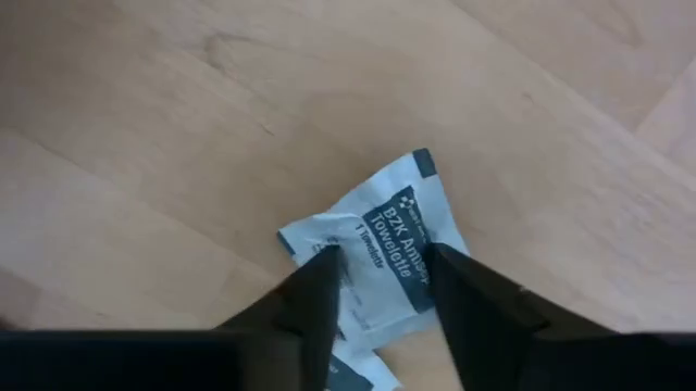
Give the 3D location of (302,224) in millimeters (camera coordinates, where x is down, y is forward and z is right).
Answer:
(8, 100, -14)

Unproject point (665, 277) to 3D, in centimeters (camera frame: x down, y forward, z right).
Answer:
(2.5, 10.7, 9.7)

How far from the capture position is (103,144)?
99 millimetres

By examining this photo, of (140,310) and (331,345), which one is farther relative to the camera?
(140,310)

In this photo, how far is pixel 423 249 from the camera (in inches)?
3.99

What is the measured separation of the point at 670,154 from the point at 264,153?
114 mm

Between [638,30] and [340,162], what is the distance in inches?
3.30

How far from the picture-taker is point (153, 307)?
0.370 feet

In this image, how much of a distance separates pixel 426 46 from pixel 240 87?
5.0cm

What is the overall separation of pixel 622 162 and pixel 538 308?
0.202 feet

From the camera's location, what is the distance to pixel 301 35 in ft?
0.297

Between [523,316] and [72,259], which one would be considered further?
[72,259]

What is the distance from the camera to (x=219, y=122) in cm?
9.7

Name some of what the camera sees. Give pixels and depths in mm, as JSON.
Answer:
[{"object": "counter", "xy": [163, 98], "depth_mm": 95}, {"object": "white packet", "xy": [381, 255], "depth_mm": 100}]

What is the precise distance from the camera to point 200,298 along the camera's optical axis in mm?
111

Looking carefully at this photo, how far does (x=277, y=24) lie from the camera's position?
0.294ft

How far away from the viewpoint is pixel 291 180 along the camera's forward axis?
101 millimetres
